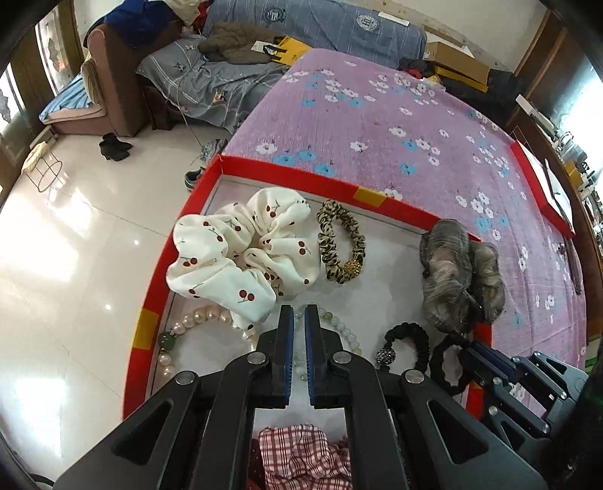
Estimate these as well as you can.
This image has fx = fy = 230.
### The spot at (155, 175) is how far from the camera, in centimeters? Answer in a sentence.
The distance between the lens and the spot at (155, 175) is 110.1 centimetres.

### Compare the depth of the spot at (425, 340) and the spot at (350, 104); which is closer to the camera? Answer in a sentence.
Between the spot at (425, 340) and the spot at (350, 104), the one more in the foreground is the spot at (425, 340).

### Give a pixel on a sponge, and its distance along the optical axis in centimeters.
This photo doesn't show any sponge.

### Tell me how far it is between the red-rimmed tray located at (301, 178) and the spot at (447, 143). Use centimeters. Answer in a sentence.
Taking depth into account, the red-rimmed tray located at (301, 178) and the spot at (447, 143) are 30.2 centimetres apart.

